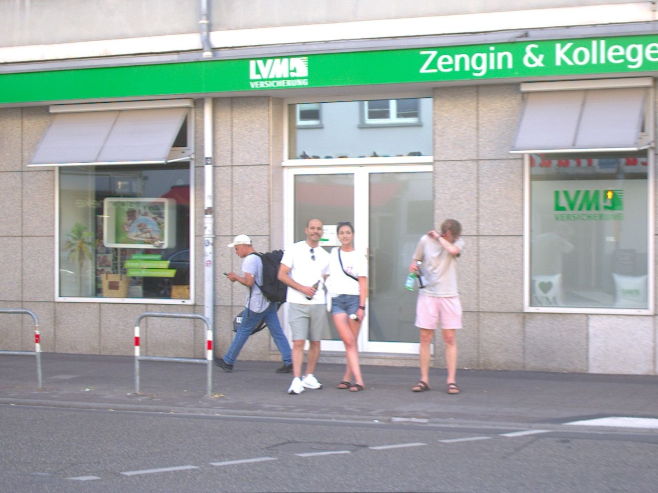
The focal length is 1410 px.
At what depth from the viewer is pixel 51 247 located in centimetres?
1887

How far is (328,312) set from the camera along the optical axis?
48.1 ft

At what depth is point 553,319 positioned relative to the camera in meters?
15.8

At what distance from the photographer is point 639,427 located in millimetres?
12556

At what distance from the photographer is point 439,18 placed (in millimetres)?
16477

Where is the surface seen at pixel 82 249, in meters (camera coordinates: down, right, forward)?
(0.04, -3.33, 19.02)

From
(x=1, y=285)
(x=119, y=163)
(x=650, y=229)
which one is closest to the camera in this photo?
(x=650, y=229)

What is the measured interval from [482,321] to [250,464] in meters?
6.41

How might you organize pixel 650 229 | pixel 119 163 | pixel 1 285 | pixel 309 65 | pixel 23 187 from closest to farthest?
pixel 650 229 → pixel 309 65 → pixel 119 163 → pixel 23 187 → pixel 1 285

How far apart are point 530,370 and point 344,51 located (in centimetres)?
440

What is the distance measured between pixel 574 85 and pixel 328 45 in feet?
10.8

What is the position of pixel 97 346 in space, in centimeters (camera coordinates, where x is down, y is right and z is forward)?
(131, -306, 1859)

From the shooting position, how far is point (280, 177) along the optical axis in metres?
17.4

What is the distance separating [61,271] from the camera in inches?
741

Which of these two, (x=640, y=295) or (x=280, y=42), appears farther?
(x=280, y=42)

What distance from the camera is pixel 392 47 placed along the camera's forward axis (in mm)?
16700

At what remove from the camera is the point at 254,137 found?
17.5 m

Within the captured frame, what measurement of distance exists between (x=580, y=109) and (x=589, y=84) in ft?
1.43

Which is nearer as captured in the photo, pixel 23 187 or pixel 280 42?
pixel 280 42

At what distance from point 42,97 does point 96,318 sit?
2.97 metres

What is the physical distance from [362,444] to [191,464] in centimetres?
183

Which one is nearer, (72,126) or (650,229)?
(650,229)

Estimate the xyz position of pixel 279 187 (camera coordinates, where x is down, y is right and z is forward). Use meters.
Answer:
(-0.72, -0.61, 17.38)
